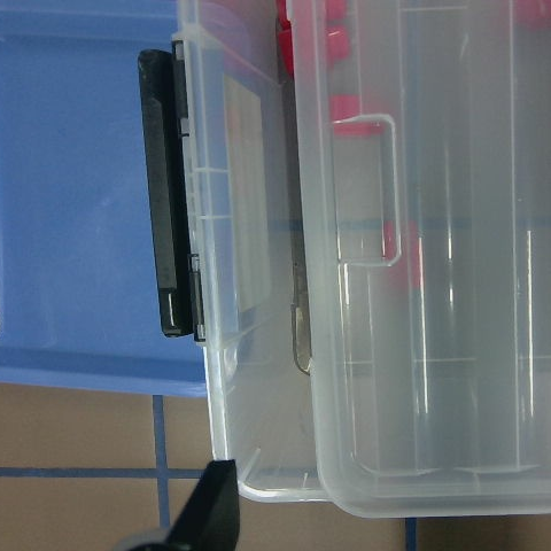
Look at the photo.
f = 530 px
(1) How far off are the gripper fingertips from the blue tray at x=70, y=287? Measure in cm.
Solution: I'd put it at 43.2 centimeters.
